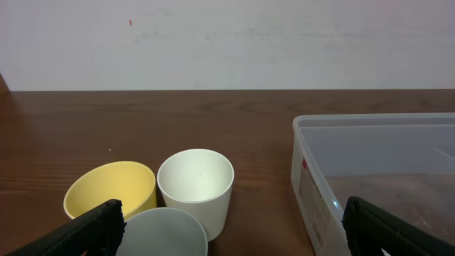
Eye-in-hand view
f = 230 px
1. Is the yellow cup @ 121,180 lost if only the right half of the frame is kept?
yes
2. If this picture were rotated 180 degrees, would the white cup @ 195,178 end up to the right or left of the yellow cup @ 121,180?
left
